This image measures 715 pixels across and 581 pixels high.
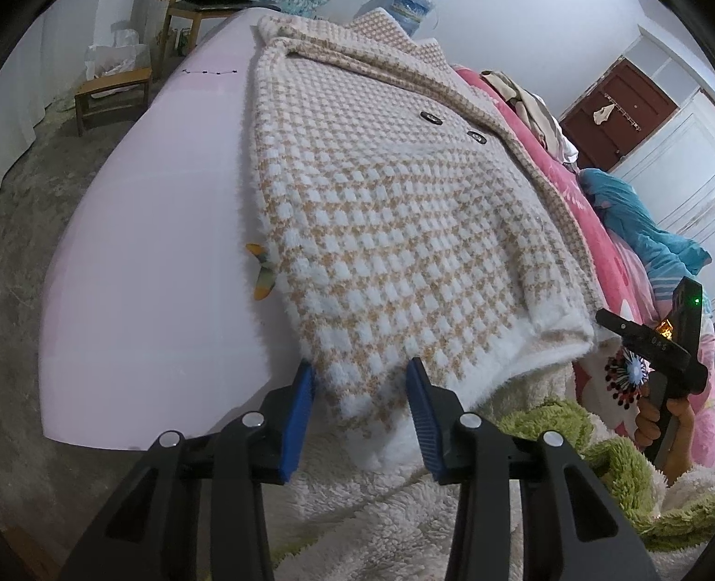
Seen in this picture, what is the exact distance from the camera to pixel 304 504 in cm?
9.8

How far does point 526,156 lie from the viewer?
0.37 metres

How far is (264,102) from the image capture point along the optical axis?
0.16m

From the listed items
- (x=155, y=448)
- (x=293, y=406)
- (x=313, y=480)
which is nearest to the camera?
(x=155, y=448)

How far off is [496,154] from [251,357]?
0.40 meters

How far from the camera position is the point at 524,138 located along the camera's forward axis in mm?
498

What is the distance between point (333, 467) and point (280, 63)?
1.046 feet

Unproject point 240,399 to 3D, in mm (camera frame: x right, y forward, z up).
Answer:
(-46, 100, -43)

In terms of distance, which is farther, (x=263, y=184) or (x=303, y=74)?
(x=303, y=74)

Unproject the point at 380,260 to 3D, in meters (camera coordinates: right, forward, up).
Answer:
(0.011, 0.135, 0.014)

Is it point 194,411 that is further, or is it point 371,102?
point 371,102

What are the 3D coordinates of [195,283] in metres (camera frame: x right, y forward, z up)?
(-0.071, 0.111, 0.004)

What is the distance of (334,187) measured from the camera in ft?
0.47

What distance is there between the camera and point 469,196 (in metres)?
0.18

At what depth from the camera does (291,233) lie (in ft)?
0.40

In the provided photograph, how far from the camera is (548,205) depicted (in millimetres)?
346

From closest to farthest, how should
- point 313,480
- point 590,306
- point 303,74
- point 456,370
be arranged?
1. point 313,480
2. point 456,370
3. point 303,74
4. point 590,306

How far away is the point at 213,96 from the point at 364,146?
0.13 meters

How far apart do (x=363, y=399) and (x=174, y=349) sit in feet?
0.26

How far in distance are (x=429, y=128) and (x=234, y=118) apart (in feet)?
0.58

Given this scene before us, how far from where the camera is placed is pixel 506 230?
172 mm

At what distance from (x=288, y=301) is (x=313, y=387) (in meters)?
0.04

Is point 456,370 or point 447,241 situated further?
point 447,241
